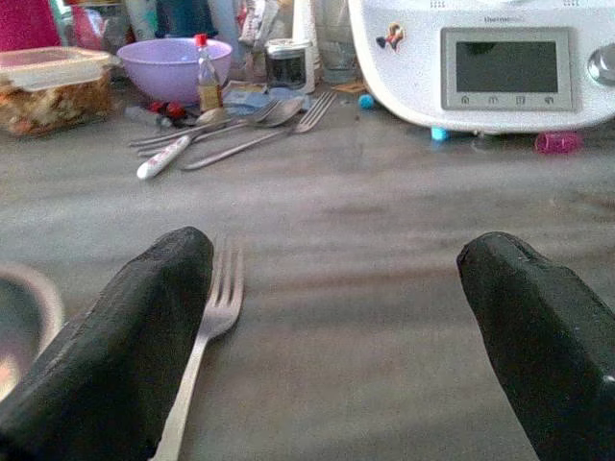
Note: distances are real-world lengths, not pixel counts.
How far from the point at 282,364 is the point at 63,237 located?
0.17m

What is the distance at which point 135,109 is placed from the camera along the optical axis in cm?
44.2

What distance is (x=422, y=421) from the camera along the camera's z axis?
5.42 inches

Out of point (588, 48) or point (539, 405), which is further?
point (588, 48)

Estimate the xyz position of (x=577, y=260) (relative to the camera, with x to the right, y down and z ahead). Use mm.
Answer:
(151, 19, 216)

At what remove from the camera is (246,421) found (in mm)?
139

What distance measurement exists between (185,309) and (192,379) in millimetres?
84

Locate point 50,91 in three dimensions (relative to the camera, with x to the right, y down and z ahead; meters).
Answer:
(-0.248, -0.131, 0.376)

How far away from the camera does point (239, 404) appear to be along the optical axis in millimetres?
144

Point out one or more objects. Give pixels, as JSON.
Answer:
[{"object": "fork", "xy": [207, 332]}]

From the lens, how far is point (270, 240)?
237 millimetres

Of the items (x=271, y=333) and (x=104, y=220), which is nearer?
(x=271, y=333)

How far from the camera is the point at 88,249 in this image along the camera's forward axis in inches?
9.07

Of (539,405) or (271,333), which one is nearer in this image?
(539,405)

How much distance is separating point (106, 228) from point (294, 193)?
5.10 inches

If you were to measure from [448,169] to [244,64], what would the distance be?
387 millimetres

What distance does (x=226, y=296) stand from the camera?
0.636 ft

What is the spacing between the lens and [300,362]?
0.16m
